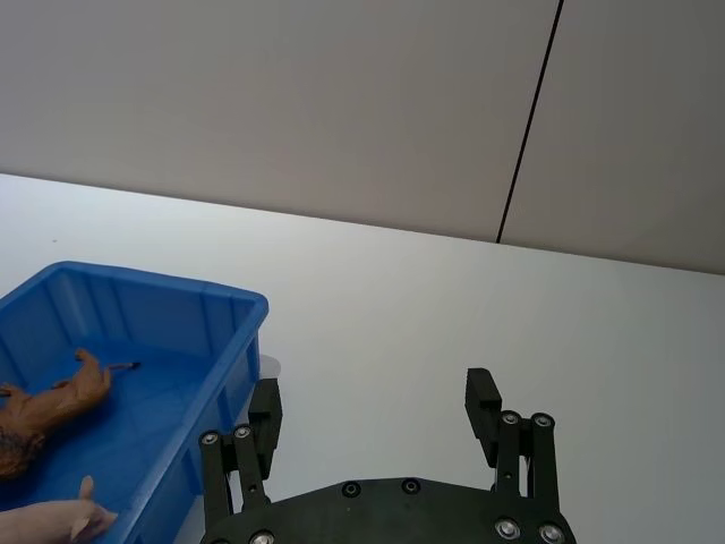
Q1. What's the camera depth reading for the box near <137, 278>? Reply in plain English.
A1. The camera sees the box near <137, 278> at a depth of 34cm.

Q2. Please tell me the depth of the pale pink doll near <57, 525> as seen from the camera. Reply in plain English.
A2. The z-distance from the camera to the pale pink doll near <57, 525> is 21cm.

Q3. Depth to the spot at <367, 32>, please. Reply in plain English.
A3. The camera is separated from the spot at <367, 32> by 46cm.

Q4. how far away is the spot at <51, 232> from the box near <137, 278>
Reply in plain English.
A4. From the box near <137, 278> to the spot at <51, 232> it is 26cm.

Q5. The reddish-brown doll near <57, 401> and the spot at <114, 77>: how much farther off is the second one? Reply in plain English.
A5. Depth-wise, the spot at <114, 77> exceeds the reddish-brown doll near <57, 401> by 24cm.

Q6. What depth does the camera see the spot at <475, 83> at? Reply in plain English.
A6. In this image, the depth of the spot at <475, 83> is roughly 46cm.

